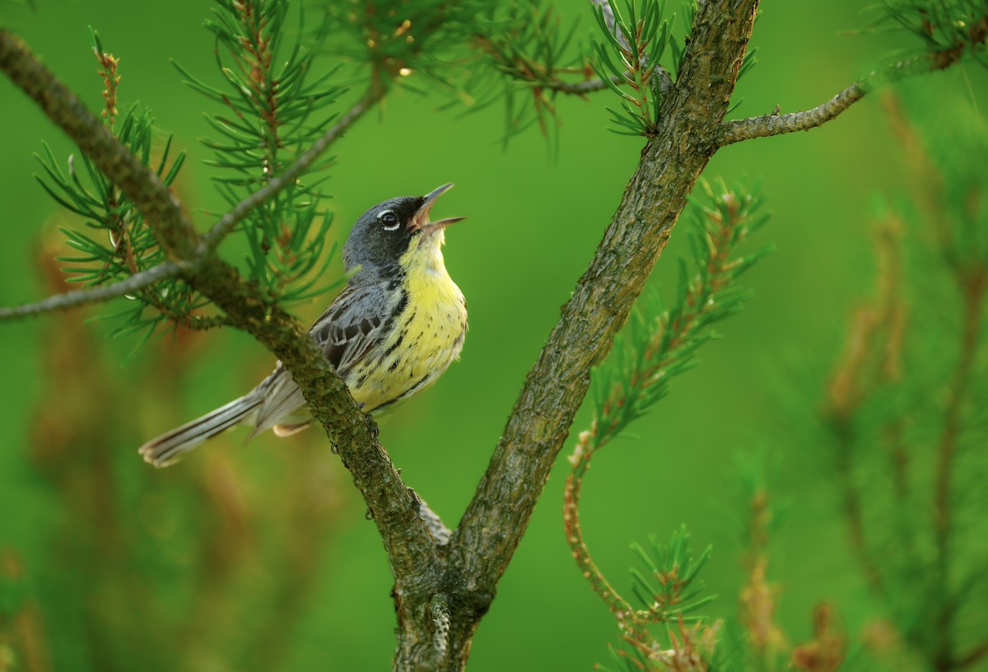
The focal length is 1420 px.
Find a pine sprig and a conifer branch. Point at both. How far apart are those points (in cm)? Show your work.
Pine sprig: pixel (118, 218), depth ≈ 48.3 cm
Conifer branch: pixel (602, 296), depth ≈ 52.6 cm
Gap in the image plane ≈ 16.9 cm
Depth gap = 52.6 - 48.3 = 4.3 cm
Total distance = sqrt(gap in the image plane^2 + depth gap^2) = sqrt(16.9^2 + 4.3^2) = 17.4 cm
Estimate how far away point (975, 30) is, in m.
0.460
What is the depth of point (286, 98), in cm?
47.4
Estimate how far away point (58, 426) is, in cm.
69.3
